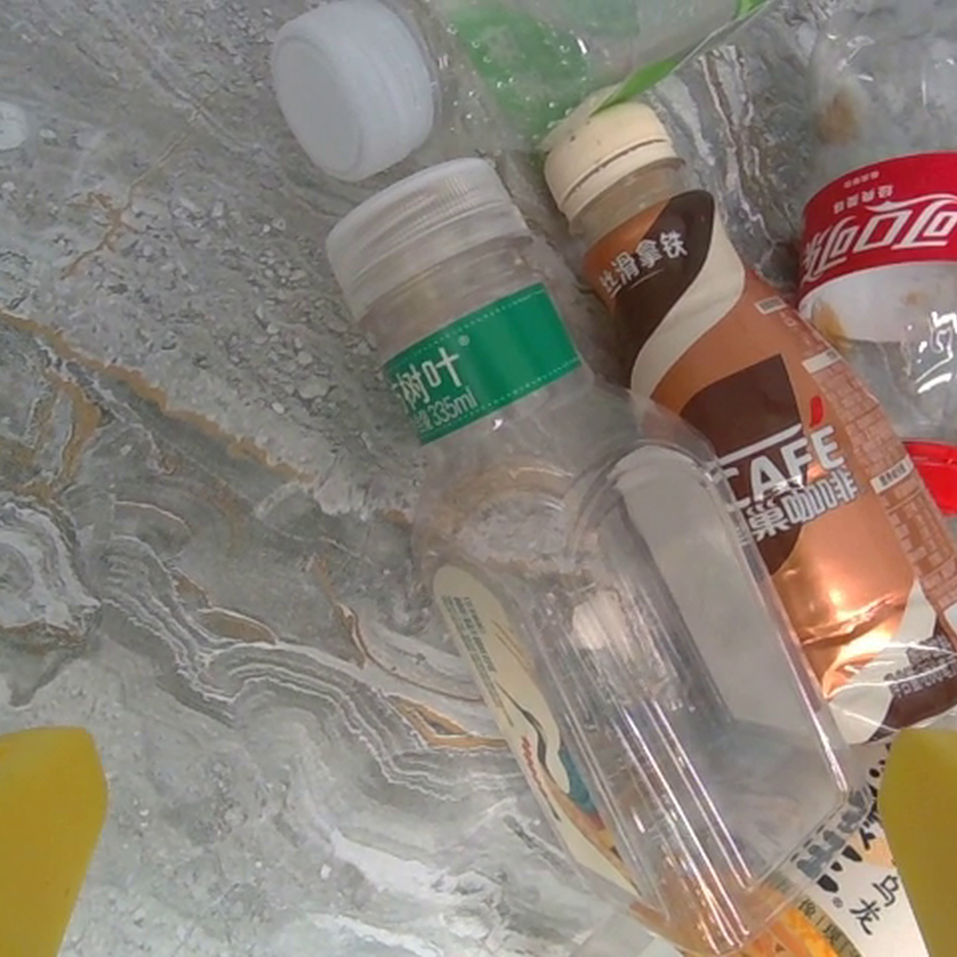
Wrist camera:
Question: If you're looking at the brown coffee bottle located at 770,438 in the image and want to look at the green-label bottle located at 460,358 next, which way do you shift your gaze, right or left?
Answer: left

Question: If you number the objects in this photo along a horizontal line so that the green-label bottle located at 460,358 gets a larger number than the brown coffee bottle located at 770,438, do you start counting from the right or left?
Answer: right

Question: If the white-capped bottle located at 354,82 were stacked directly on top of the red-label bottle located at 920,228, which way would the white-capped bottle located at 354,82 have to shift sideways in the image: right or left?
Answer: right

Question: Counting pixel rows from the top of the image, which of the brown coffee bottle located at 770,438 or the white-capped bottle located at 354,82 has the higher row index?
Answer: the brown coffee bottle

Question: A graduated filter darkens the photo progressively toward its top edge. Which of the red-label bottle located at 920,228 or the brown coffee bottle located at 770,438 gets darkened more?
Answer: the red-label bottle

